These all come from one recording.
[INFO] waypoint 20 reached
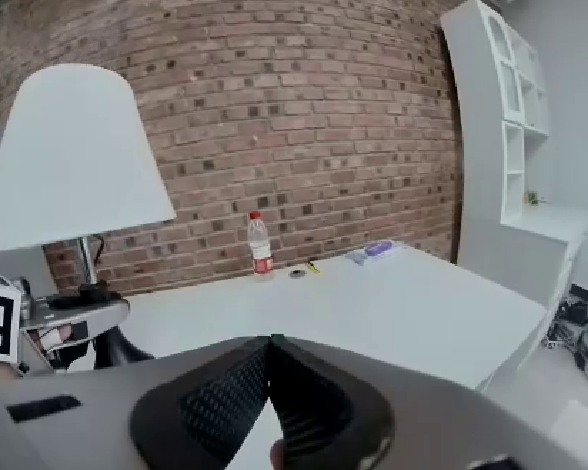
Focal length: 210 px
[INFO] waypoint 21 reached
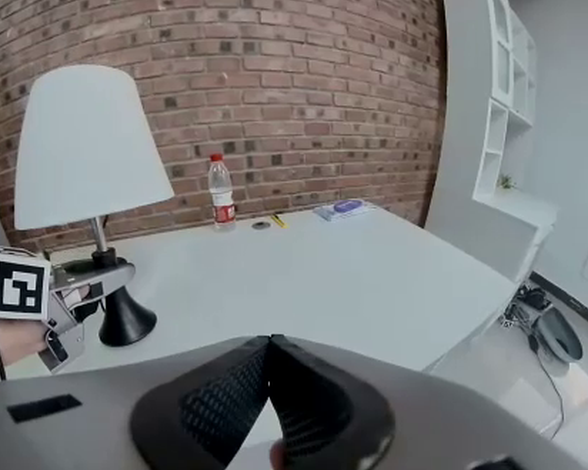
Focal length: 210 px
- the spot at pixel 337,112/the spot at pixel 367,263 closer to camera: spot at pixel 367,263
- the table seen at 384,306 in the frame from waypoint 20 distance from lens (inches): 20
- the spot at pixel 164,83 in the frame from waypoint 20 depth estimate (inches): 24
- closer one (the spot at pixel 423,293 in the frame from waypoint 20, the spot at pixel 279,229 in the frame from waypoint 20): spot at pixel 423,293 in the frame from waypoint 20
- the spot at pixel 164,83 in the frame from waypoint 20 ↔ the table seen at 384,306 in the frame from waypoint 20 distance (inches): 40
